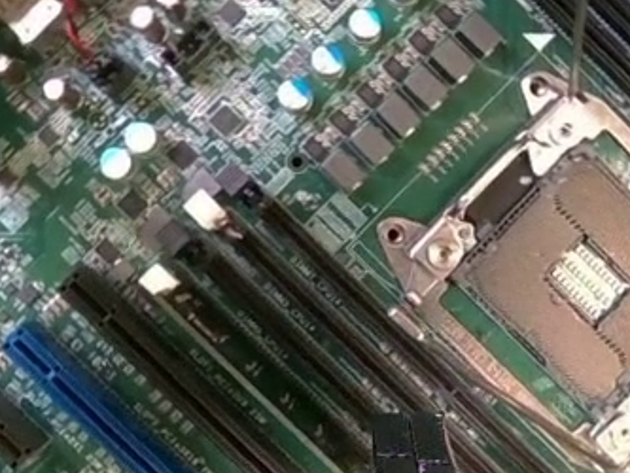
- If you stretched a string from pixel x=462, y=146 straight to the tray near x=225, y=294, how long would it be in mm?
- This photo doesn't show any tray.
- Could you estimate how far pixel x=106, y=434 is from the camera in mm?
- Approximately 193mm.
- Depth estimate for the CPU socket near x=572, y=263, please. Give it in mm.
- The CPU socket near x=572, y=263 sits about 200mm away.
